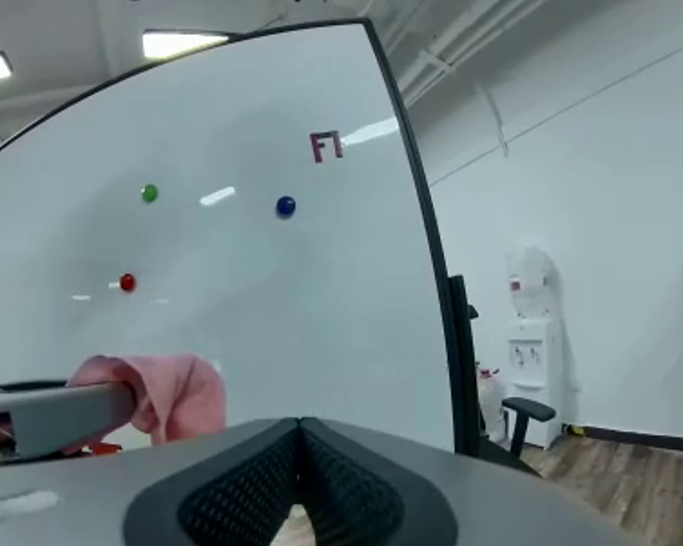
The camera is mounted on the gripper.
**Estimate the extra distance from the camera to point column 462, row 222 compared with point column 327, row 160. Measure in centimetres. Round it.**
208cm farther.

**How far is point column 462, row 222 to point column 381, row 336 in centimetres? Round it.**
Close to 243cm.

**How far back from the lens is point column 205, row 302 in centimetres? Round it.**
About 42cm.

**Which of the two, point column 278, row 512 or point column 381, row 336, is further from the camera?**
Point column 381, row 336 is the more distant one.

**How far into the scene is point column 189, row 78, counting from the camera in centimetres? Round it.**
Estimated at 44cm.

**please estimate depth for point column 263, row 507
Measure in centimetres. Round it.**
Depth: 7cm.

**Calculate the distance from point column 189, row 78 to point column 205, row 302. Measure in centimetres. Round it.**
About 46cm, straight-line.

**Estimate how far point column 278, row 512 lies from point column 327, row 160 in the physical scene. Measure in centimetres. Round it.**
~46cm

